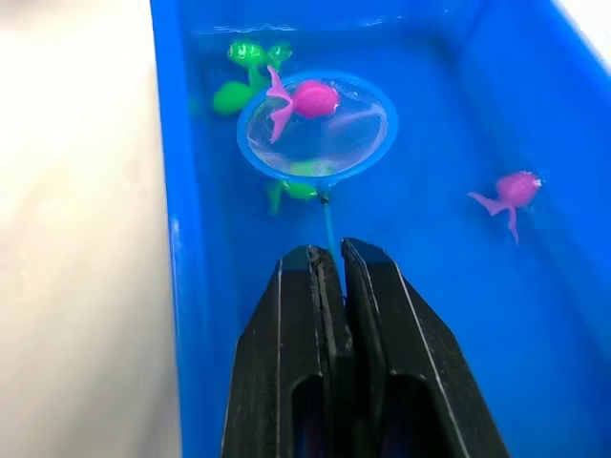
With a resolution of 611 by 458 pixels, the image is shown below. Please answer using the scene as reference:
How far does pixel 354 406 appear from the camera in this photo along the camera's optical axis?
6.2 centimetres

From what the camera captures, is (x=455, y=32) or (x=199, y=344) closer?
(x=199, y=344)

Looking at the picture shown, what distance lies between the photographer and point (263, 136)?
170mm

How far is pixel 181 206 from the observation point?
0.399 ft

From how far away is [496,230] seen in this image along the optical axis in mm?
191

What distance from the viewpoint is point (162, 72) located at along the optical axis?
0.156m

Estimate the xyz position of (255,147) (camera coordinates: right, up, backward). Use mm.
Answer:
(-22, 35, -163)

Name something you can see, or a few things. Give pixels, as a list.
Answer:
- net [316, 126]

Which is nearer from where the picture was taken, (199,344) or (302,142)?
(199,344)

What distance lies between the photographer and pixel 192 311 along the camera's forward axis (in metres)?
0.107

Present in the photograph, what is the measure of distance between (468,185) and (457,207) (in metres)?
0.016

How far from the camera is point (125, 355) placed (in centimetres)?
17.2

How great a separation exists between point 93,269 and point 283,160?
0.375 feet

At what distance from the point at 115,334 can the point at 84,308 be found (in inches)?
0.83

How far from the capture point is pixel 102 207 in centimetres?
20.8

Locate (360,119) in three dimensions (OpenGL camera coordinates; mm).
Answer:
(26, 51, -178)

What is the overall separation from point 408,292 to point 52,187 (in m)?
0.219
